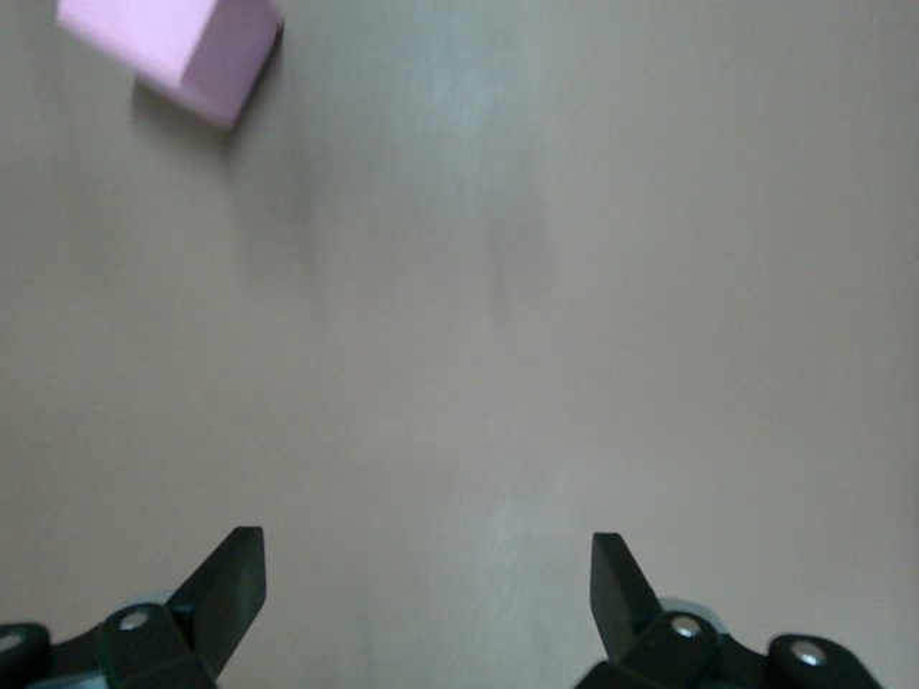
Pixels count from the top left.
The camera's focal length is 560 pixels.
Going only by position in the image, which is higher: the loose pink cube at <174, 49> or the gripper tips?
the loose pink cube at <174, 49>
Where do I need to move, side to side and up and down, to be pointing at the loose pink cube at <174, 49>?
115mm to the left, 186mm up
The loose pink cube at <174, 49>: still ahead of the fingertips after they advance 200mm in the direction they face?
no
